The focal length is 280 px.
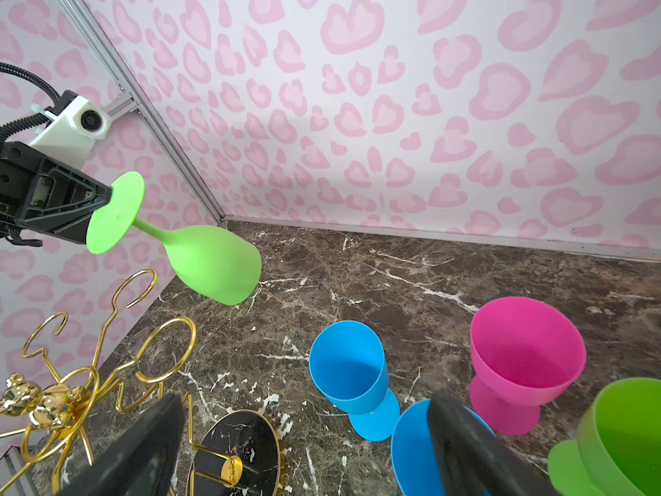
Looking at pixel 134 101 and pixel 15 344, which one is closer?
pixel 15 344

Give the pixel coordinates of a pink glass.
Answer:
[526,352]

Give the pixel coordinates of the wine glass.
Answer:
(209, 261)

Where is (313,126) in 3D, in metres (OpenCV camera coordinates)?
(-0.036, -0.232, 0.567)

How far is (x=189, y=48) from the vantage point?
552 mm

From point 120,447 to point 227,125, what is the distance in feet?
2.319

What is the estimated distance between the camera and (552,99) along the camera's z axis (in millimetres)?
397

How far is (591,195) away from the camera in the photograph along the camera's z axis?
0.459 m

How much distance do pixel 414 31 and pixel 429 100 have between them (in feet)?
0.301

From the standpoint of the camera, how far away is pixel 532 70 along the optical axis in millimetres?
384

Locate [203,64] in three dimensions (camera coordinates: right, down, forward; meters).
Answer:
(-0.271, -0.364, 0.565)

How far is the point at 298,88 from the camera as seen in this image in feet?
1.718

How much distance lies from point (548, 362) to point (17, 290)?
3.061ft

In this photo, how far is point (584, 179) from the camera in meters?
0.448

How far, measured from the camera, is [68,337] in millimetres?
625

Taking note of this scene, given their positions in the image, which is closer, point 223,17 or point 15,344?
point 223,17

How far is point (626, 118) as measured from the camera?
0.383 meters

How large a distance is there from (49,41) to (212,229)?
25.83 inches

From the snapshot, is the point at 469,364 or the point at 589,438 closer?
the point at 589,438
